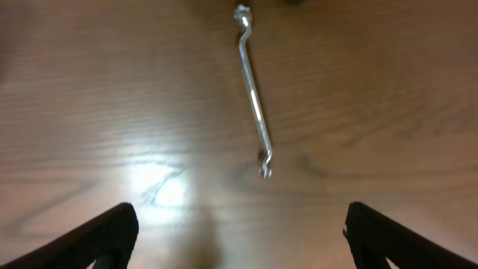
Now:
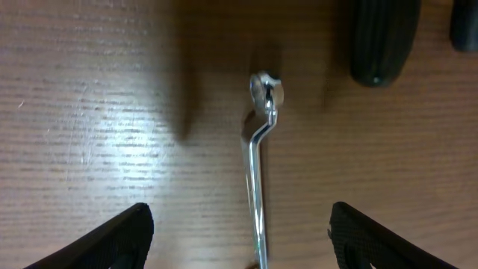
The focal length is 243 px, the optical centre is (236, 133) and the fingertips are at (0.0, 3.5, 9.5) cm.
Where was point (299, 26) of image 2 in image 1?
out of view
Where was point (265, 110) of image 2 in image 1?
[243, 25]
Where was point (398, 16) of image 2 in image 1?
out of view
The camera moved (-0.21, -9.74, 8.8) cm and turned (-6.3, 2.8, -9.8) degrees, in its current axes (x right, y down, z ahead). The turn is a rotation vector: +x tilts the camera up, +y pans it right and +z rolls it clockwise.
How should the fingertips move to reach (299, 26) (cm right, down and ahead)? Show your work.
Match in image 1: out of view, so can't triangulate
Estimated depth ≈ 10.3 cm
Right of the camera = (x − centre x) × depth / focal length = (299 − 236) × 10.3 / 243 = 2.7 cm
Down from the camera = (y − centre y) × depth / focal length = (26 − 133) × 10.3 / 243 = -4.5 cm
From the fingertips = (right, down, depth) − fingertips = (2.7, -4.5, 10.3) − (0.0, 3.5, 9.5) = (2.7, -8.0, 0.8) cm
If I closed now, would that point be between the fingertips? no
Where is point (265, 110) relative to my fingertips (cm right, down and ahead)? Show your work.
Match in image 1: (243, 25)
Lens distortion: small
With the camera's turn undone = (243, 25) rotated by (6.3, -2.8, 9.8) degrees = (253, -6)
Disparity in y = -6 − 110 = -116 px
Pixels from centre = -6 − 133 = -139 px
Depth = (focal length × move down − pixels from centre × move ahead) / disparity = (243 × (-9.74) − (-139) × 8.8) / (-116) = (-2366.82 − (-1223.2)) / (-116) = -1143.62 / (-116) = 9.9 cm
Right of the camera = (x − centre x) × depth / focal length = (265 − 236) × 9.9 / 243 = 1.2 cm
Down from the camera = (y − centre y) × depth / focal length = (110 − 133) × 9.9 / 243 = -0.9 cm
From the fingertips = (right, down, depth) − fingertips = (1.2, -0.9, 9.9) − (0.0, 3.5, 9.5) = (1.2, -4.4, 0.4) cm
If I closed now, would that point be between the fingertips? no
